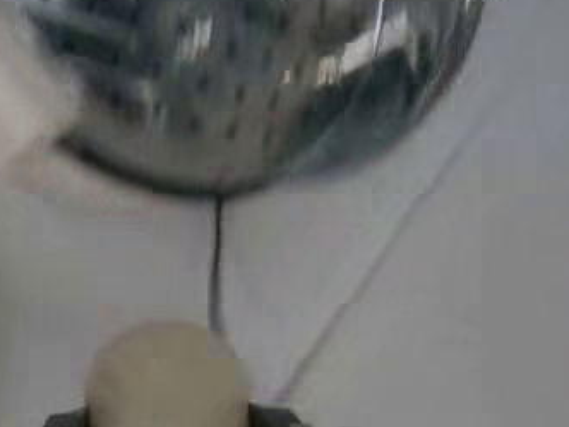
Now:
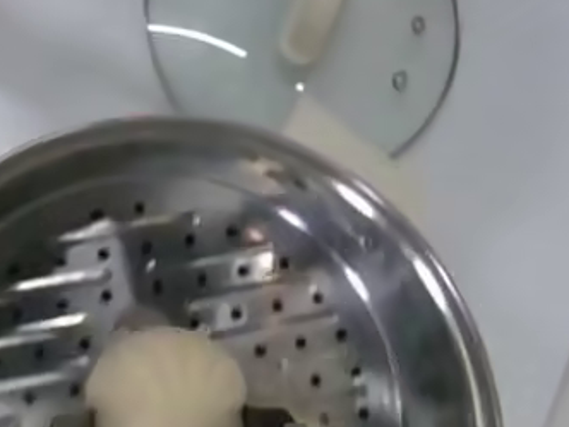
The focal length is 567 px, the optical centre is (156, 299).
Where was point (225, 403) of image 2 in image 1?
moved
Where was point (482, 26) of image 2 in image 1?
out of view
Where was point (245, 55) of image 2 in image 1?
out of view
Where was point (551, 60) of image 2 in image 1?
out of view
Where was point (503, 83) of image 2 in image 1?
out of view
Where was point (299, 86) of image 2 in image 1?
out of view
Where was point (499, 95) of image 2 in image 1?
out of view
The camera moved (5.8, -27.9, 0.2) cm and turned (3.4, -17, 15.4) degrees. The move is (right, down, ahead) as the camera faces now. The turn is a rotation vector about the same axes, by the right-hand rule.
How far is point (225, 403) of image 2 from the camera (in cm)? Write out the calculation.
Match in image 1: it moved, so can't triangulate
Depth ≈ 22.9 cm
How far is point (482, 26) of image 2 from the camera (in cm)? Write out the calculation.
Match in image 1: out of view, so can't triangulate
Depth ≈ 51.1 cm
